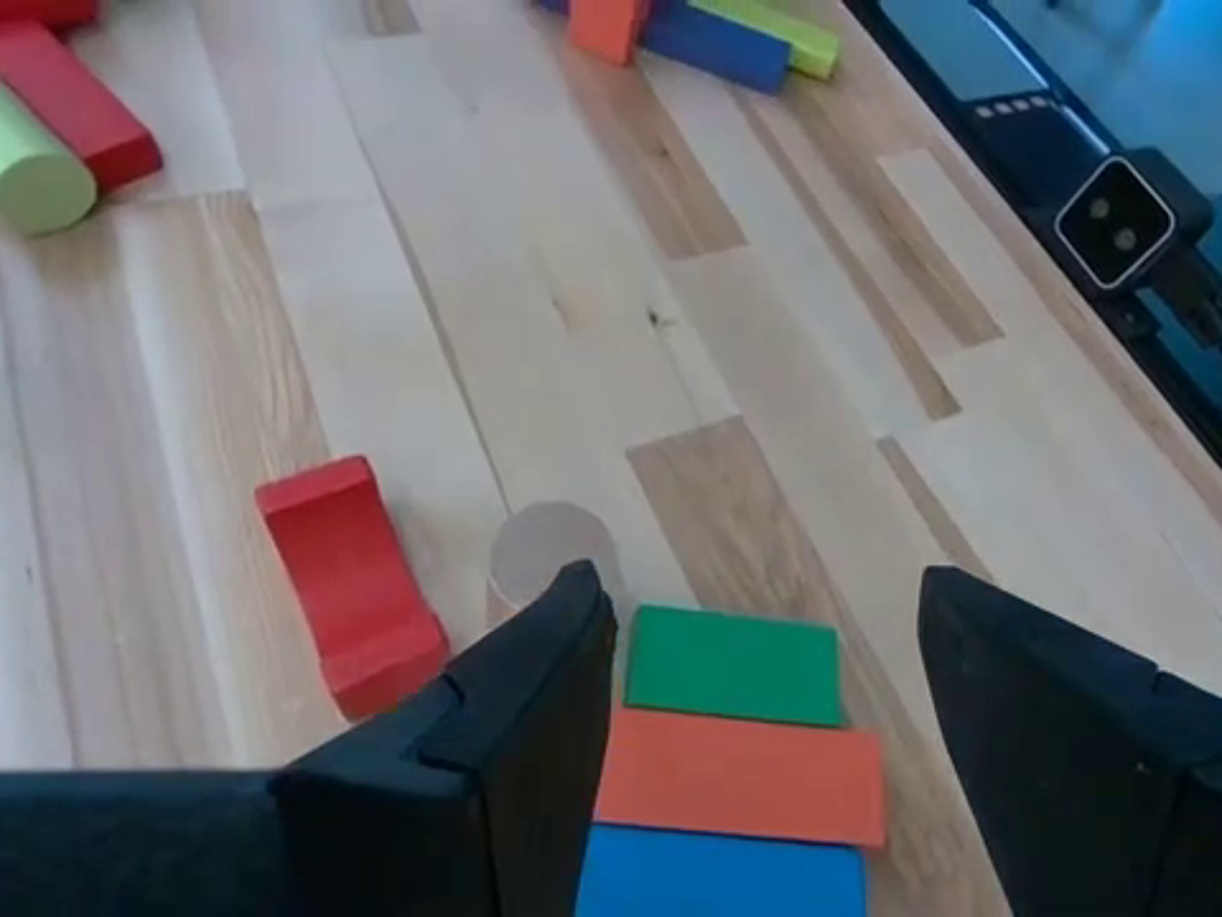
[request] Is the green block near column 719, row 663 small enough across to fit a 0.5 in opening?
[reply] No.
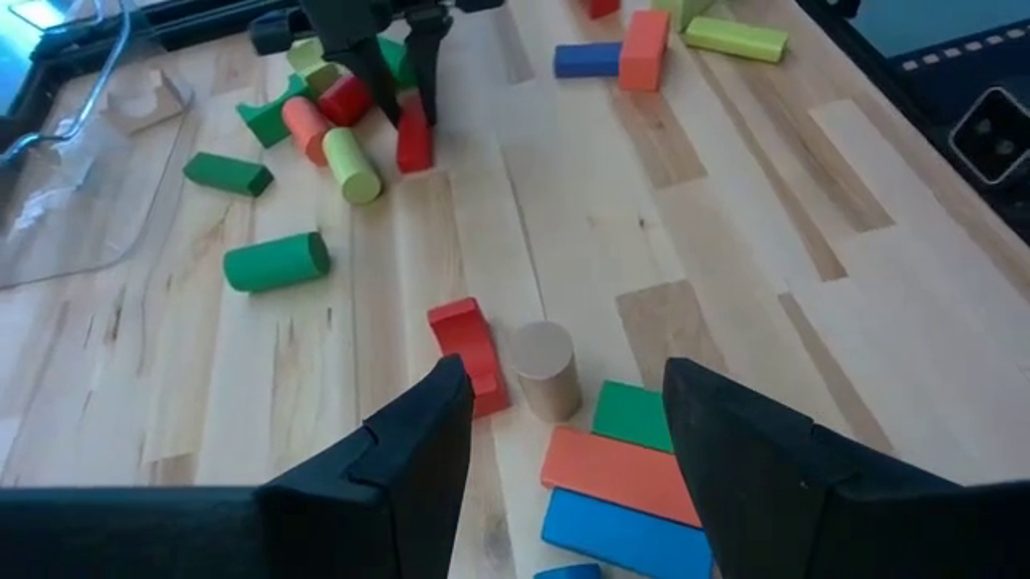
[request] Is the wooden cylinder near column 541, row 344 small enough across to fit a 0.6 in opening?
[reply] No.
